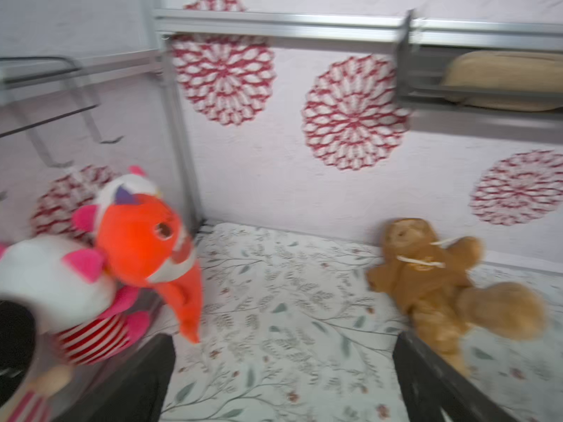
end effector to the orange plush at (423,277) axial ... 251 millimetres
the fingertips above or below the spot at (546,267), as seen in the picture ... Below
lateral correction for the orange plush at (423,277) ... Right
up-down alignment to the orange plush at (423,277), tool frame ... Down: 195 millimetres
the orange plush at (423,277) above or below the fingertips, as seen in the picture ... Above
